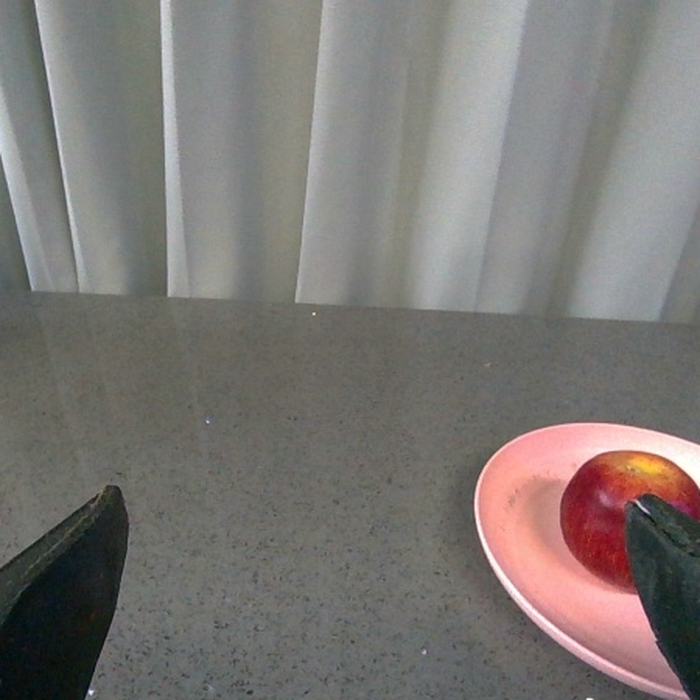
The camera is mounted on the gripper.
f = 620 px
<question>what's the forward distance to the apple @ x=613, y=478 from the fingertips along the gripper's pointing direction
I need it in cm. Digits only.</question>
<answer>20.8</answer>
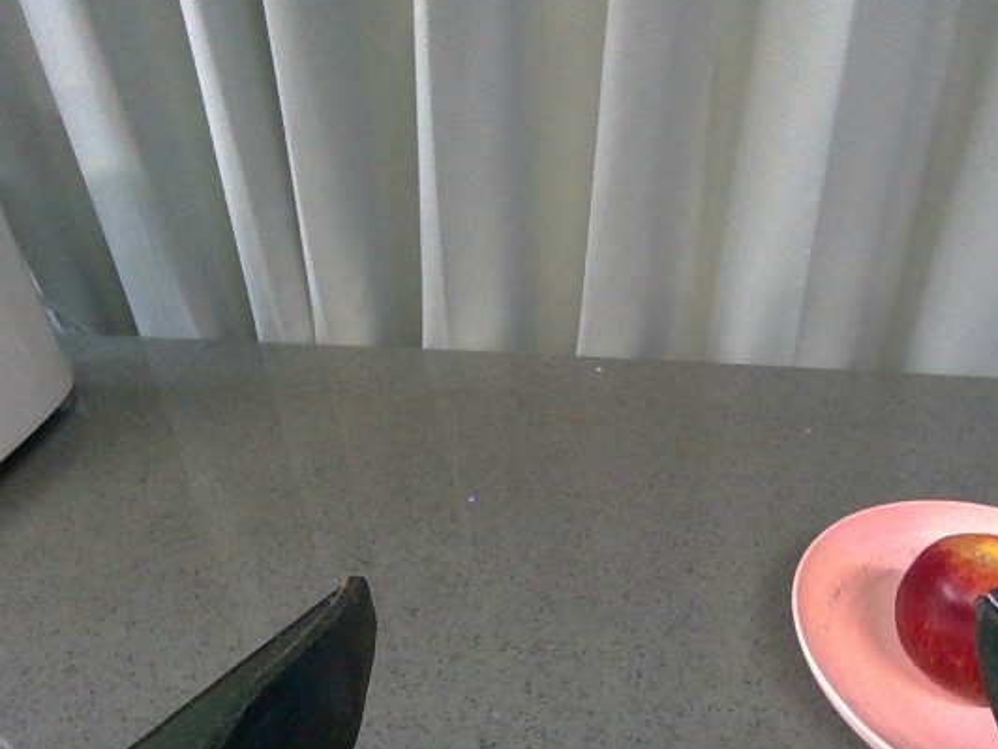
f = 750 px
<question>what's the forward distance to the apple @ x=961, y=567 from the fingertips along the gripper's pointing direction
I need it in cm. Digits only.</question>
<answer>20.8</answer>
